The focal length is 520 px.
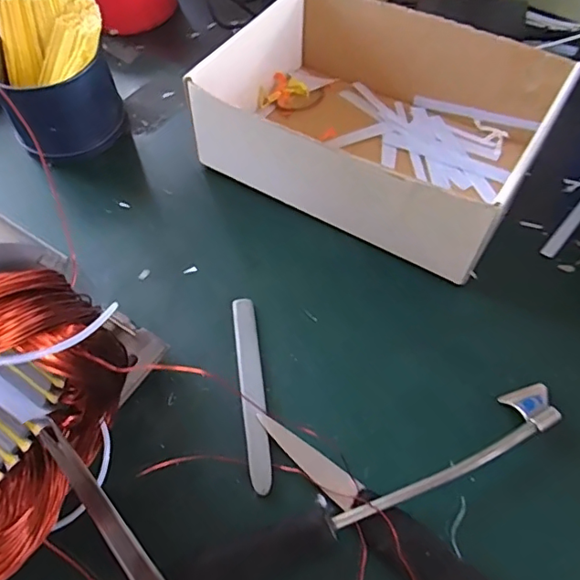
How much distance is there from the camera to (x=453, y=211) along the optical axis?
329 mm

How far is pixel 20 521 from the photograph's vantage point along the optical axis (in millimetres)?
230

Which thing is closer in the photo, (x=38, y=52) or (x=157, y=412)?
(x=157, y=412)

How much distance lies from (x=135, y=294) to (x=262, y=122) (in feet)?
0.51

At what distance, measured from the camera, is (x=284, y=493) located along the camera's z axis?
11.85 inches

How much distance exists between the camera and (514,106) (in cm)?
43.9

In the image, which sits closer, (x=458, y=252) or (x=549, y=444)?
(x=549, y=444)

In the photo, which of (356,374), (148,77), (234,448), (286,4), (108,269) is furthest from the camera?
(148,77)

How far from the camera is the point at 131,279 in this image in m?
0.38

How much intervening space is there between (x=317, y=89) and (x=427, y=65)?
0.327 ft

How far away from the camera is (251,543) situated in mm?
277

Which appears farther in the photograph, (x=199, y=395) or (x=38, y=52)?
(x=38, y=52)

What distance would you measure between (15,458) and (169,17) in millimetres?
505

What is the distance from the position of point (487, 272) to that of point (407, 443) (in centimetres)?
14.4

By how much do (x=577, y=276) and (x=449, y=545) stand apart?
21.5cm

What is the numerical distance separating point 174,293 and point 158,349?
6.5 cm

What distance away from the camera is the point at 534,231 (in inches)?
16.10

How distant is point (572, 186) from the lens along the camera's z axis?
0.43 metres

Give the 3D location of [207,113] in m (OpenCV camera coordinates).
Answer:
(-0.063, -0.135, 0.396)

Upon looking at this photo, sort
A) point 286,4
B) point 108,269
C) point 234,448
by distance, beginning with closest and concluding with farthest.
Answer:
point 234,448 → point 108,269 → point 286,4

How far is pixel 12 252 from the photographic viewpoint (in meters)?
0.18

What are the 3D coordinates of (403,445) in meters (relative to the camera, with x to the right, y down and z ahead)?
(0.068, 0.094, 0.318)

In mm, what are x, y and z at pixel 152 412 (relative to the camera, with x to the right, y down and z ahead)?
(-89, 79, 331)
